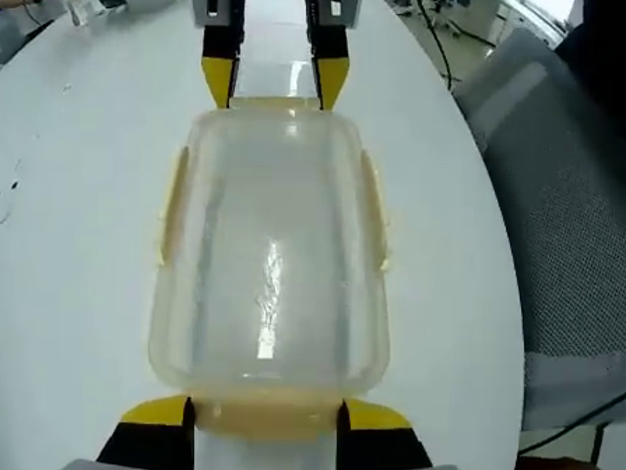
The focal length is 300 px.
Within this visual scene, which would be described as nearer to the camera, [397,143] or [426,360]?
[426,360]

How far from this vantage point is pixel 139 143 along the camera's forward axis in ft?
0.877

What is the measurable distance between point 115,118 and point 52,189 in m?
0.117

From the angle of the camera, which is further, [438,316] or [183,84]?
[183,84]

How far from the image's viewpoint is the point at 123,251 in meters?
0.212

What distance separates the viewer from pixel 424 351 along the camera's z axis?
205 mm

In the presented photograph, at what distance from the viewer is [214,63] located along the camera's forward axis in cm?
15.7

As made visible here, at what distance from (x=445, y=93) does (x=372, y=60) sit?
4.55 inches

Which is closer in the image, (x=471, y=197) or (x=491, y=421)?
(x=491, y=421)

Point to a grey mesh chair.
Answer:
(588,239)

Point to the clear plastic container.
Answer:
[273,266]

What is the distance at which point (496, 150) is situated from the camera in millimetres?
339

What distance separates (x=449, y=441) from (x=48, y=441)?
1.102 ft

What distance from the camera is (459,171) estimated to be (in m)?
0.296

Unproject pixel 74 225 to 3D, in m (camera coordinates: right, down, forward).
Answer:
(-0.226, -0.014, 0.217)

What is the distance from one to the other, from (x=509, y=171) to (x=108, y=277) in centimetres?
46.3

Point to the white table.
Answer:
(7, 337)

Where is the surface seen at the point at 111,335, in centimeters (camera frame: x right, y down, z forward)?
(-15.4, 7.5, 18.0)

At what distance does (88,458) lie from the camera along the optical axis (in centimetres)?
12.9

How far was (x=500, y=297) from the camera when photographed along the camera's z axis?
234mm
